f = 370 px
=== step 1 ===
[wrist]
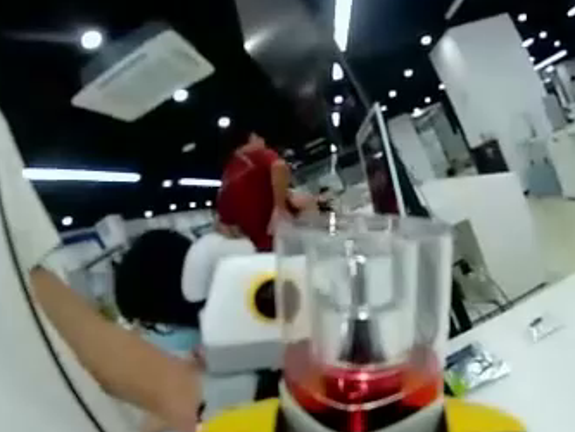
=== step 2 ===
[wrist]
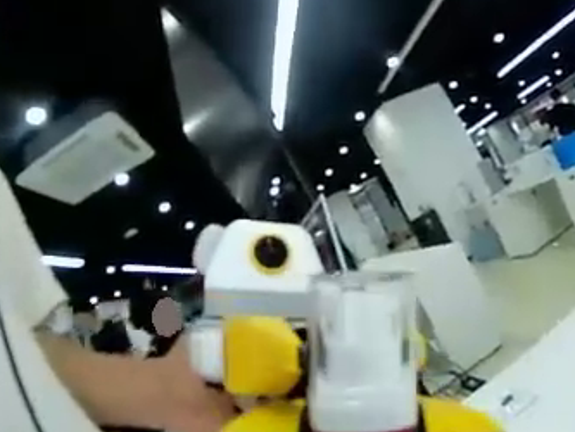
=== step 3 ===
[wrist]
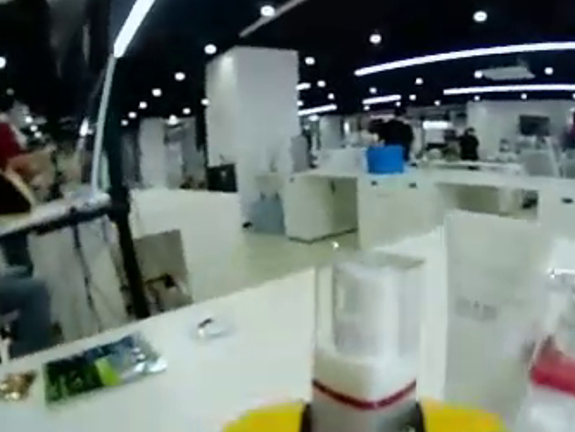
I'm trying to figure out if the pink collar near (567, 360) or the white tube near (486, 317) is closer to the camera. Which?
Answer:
pink collar
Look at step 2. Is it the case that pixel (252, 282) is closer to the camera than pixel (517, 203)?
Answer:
yes
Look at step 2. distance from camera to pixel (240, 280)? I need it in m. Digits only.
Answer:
0.21
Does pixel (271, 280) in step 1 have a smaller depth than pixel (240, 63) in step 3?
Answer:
yes
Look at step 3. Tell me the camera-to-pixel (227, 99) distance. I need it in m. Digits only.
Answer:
4.47
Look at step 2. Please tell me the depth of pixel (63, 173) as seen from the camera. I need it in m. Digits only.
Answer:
2.39
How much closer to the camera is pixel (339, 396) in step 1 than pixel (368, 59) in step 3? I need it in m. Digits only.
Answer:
5.05
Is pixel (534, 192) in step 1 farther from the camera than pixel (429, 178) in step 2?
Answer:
no
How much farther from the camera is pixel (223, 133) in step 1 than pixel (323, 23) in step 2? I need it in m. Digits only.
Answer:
2.35
